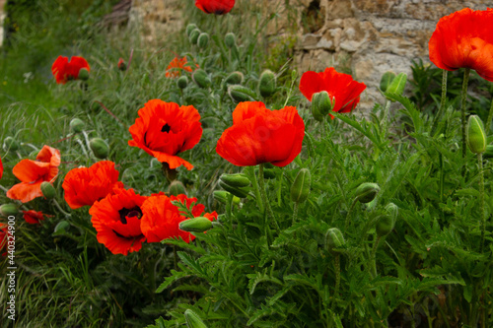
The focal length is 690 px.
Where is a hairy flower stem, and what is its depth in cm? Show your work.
Location: (463, 108)
Edge pixels: (462, 174), (466, 68)
Size in pixels = √((466 - 462)² + (174 - 68)²) = 106 px
Real size ≈ 14.5 cm
Depth = focal length · real size / size in pixels = 690 · 14.5 / 106 = 94.4 cm
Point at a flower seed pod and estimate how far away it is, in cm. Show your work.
Location: (475, 135)
Edge pixels: (473, 115), (478, 153)
Size in pixels = √((478 - 473)² + (153 - 115)²) = 38 px
Real size ≈ 4.5 cm
Depth = focal length · real size / size in pixels = 690 · 4.5 / 38 = 81.7 cm
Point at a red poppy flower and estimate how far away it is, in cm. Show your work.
Location: (261, 136)
Edge pixels: (217, 143), (304, 129)
Size in pixels = √((304 - 217)² + (143 - 129)²) = 88 px
Real size ≈ 9.9 cm
Depth = focal length · real size / size in pixels = 690 · 9.9 / 88 = 77.6 cm
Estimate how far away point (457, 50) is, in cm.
90.6
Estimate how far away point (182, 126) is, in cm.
109.4
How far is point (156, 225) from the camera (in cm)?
102.1
